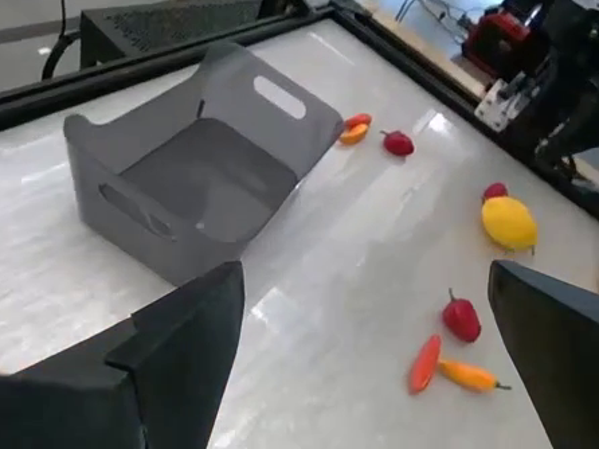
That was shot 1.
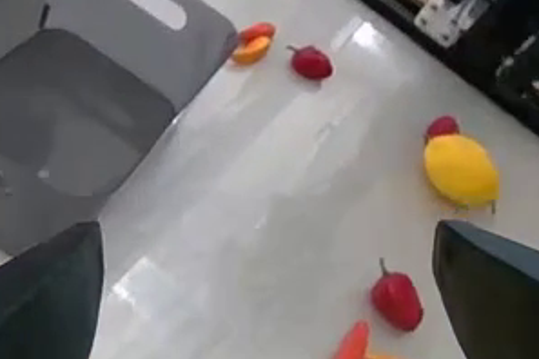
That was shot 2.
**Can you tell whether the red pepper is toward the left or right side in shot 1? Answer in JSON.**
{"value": "right"}

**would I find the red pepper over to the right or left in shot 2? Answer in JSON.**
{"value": "right"}

